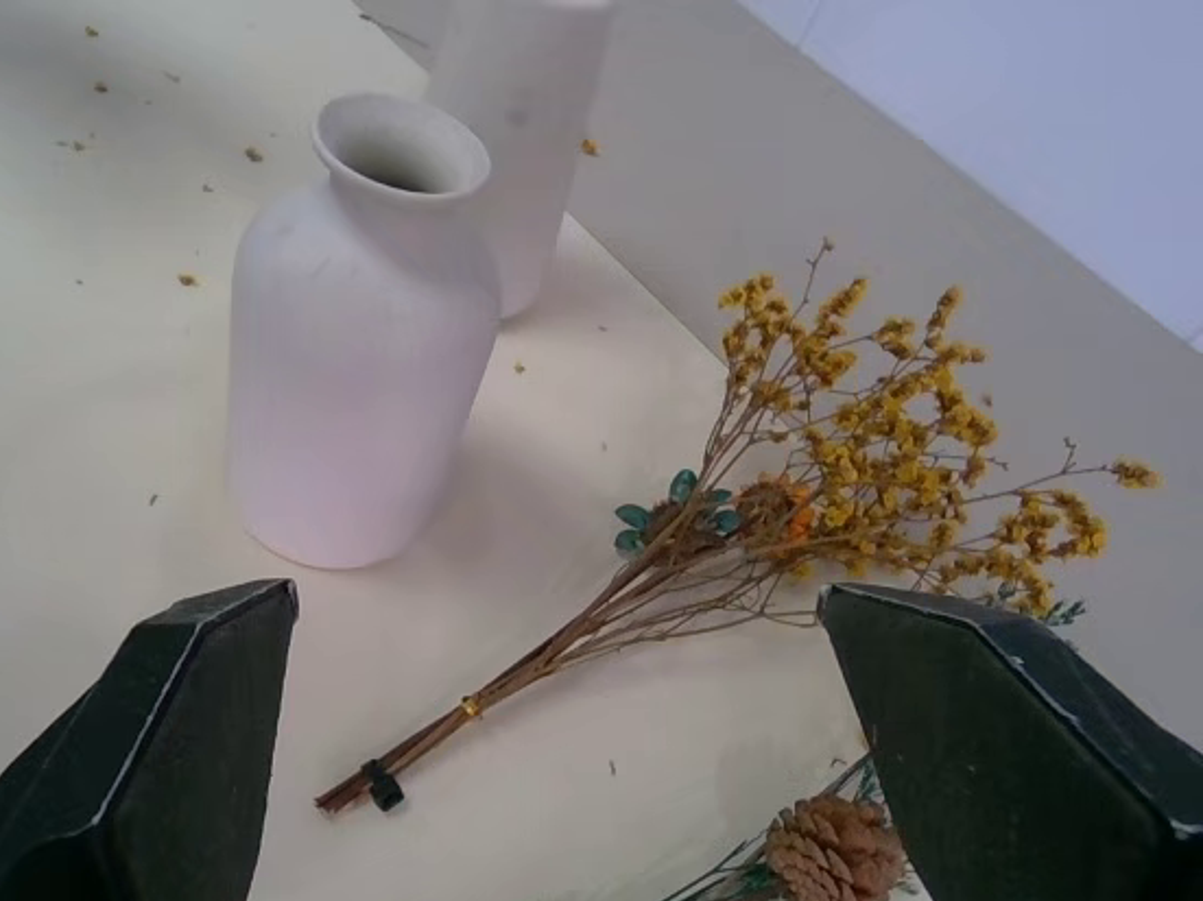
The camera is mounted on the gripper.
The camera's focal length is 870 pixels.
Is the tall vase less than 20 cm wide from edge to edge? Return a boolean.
True
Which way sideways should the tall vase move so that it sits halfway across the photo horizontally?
Right.
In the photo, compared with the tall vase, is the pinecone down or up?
Down.
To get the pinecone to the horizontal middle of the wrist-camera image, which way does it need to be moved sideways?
Left.
